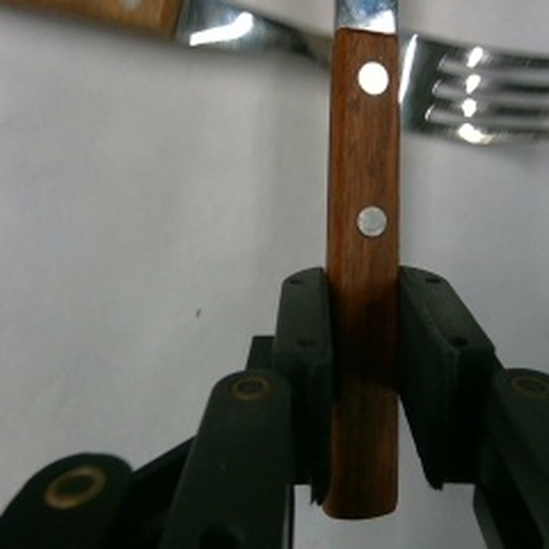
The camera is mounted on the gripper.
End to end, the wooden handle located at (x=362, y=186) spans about 8.4cm.
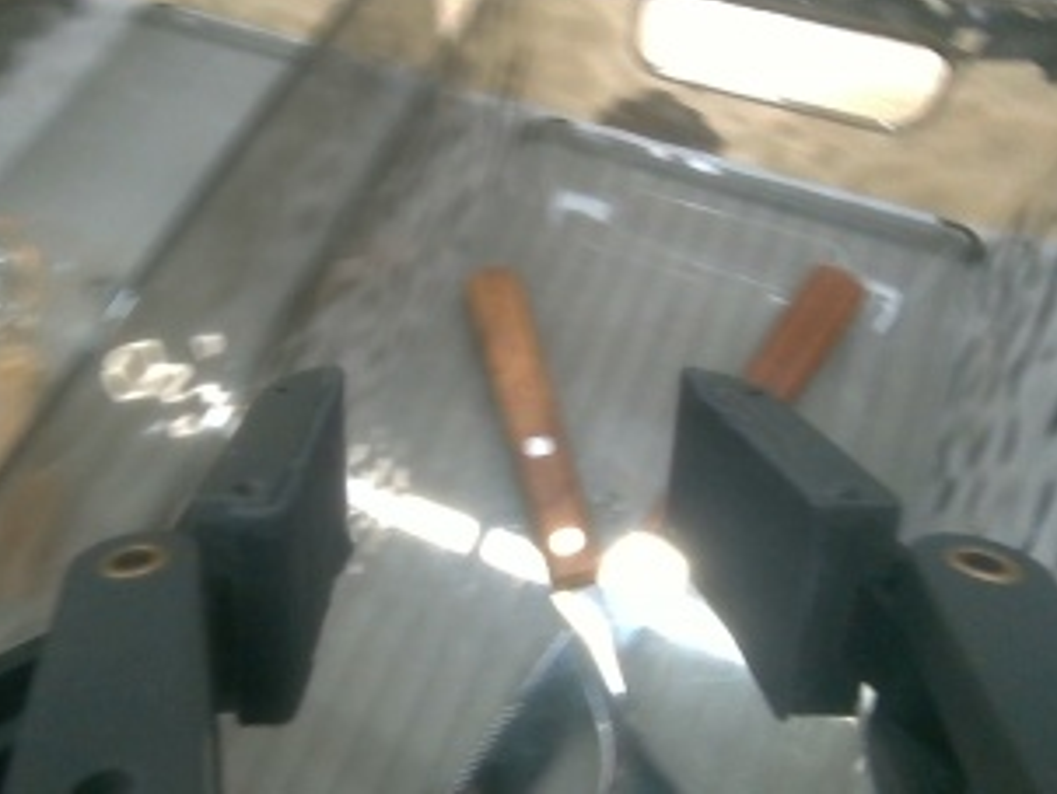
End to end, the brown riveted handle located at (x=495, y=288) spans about 9.6cm.
